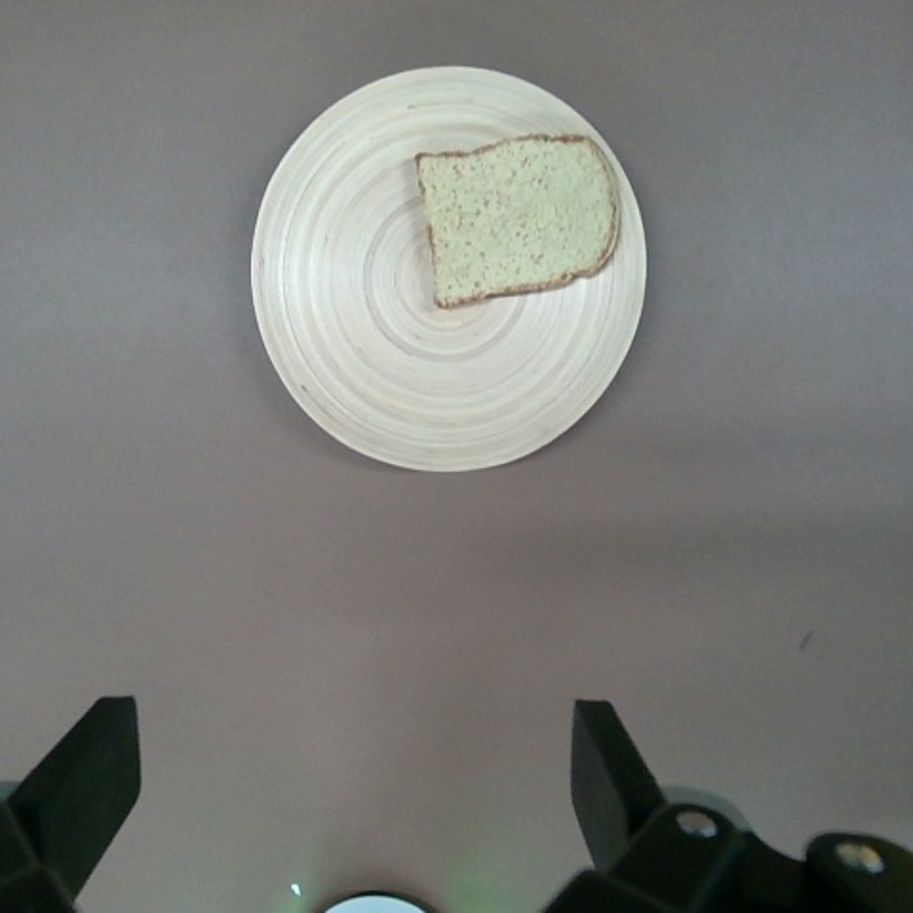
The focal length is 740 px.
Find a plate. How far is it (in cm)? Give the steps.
Position in the image: (419, 385)
Edge pixels: (448, 67), (448, 470)
Size in pixels = 470 − 67 = 403 px
Physical size ≈ 30.3 cm
Depth = focal length × physical size / size in pixels = 740 × 30.3 / 403 = 55.6 cm
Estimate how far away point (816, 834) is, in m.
0.67
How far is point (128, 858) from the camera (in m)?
0.70
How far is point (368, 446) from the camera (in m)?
0.59
